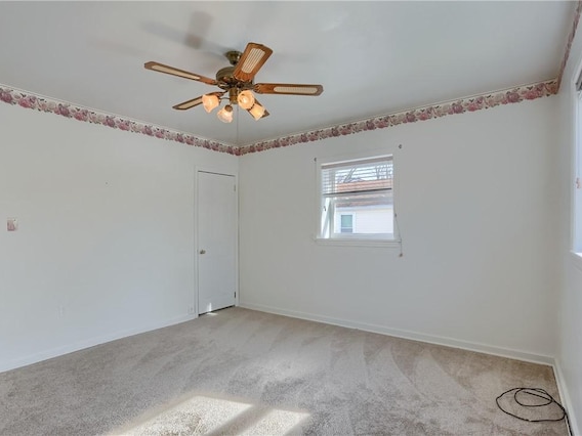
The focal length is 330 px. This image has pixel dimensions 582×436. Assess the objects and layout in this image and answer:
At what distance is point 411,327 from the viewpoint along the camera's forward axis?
3641 mm

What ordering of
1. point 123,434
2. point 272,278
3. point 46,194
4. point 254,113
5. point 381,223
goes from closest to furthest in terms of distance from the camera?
point 123,434
point 254,113
point 46,194
point 381,223
point 272,278

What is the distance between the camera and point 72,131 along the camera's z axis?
3.29 m

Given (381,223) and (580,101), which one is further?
(381,223)

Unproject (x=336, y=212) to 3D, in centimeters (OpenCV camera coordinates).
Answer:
(58, -7, 432)

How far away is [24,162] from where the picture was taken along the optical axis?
2948 mm

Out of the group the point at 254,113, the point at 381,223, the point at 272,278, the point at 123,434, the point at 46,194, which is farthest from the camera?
the point at 272,278

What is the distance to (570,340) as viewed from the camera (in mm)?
2315

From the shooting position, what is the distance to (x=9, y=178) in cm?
286

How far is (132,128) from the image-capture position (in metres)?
3.81

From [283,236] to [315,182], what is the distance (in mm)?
885

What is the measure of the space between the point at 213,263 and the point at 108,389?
236 cm

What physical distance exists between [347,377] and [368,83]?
8.19 ft

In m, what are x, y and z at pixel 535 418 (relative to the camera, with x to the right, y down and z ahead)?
(1.54, 1.27, 2.18)

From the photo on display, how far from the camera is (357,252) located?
4019mm

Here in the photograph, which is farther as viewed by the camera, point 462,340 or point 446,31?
point 462,340

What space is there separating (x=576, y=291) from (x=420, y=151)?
192 cm

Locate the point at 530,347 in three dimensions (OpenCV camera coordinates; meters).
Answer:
(2.12, 1.15, 3.06)

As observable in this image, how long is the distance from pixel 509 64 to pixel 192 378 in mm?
3550

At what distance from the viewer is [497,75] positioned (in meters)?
2.86

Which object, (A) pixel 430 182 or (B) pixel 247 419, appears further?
(A) pixel 430 182

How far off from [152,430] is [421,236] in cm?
294

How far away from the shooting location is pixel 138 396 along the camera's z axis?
2.38m
